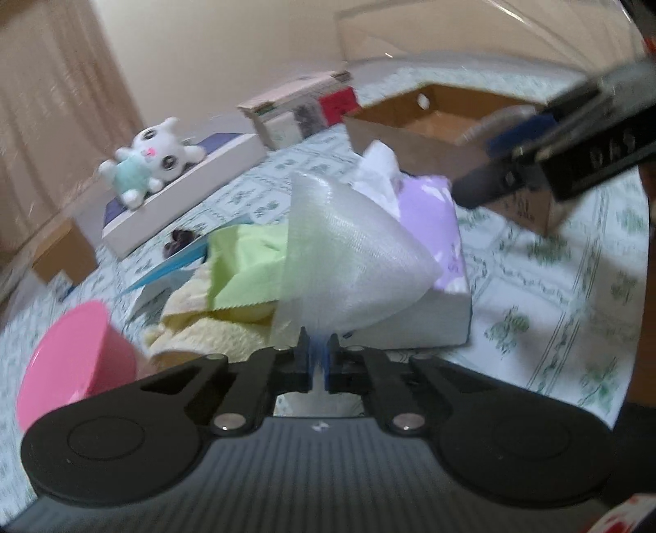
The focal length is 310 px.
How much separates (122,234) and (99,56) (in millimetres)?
1731

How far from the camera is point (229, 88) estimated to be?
127.4 cm

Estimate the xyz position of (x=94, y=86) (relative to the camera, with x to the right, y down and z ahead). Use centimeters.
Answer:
(-139.7, -107.2, 127.9)

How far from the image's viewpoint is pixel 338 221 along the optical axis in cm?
13.6

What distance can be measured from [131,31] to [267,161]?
1.134 meters

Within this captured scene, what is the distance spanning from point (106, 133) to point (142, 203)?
1.601m

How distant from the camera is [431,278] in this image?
0.140 metres

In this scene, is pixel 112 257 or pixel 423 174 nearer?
pixel 423 174

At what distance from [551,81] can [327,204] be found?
38.32 inches

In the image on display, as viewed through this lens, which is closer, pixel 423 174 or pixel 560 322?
pixel 560 322

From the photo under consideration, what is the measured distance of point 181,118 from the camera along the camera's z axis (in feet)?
3.928

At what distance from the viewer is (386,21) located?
1.230m

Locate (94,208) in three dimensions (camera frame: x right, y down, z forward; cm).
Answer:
(-83.9, -19.0, 90.5)

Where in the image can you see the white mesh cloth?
[349,262]

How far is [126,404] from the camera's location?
0.193 feet

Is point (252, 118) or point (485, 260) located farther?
point (252, 118)

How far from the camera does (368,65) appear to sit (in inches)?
49.12

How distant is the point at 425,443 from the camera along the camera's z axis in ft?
0.172
